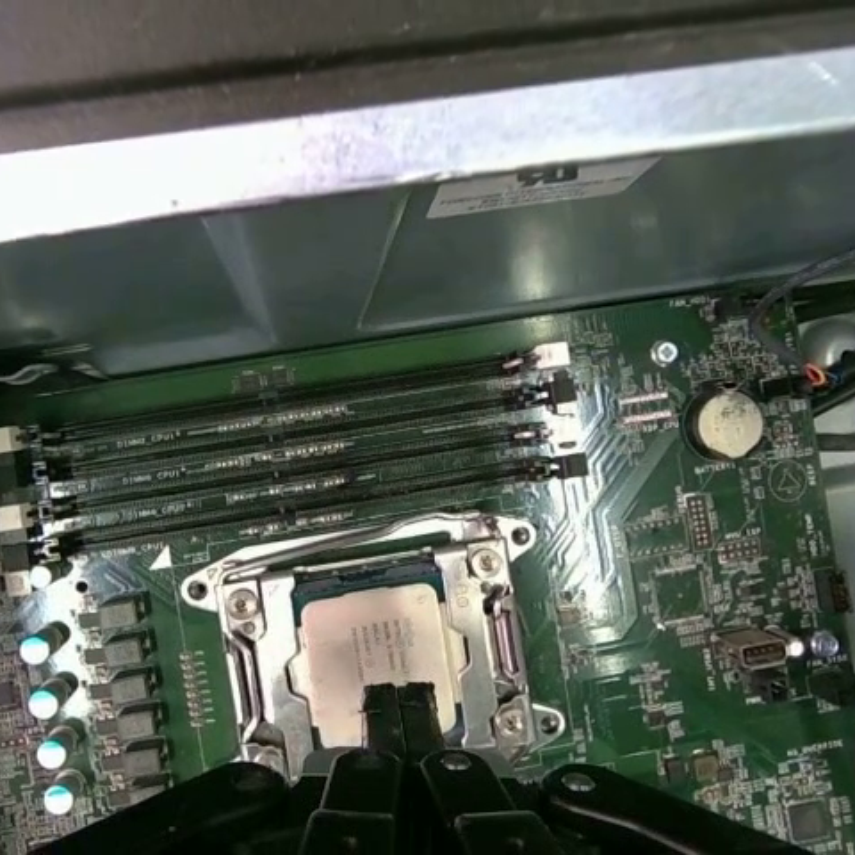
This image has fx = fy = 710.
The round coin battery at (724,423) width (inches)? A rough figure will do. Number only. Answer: 1
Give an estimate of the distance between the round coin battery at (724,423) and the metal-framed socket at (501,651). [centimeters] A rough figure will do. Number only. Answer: 9
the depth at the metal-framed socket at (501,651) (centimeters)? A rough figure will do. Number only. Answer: 20
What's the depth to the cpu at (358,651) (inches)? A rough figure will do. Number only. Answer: 8
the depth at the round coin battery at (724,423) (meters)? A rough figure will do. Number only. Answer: 0.21
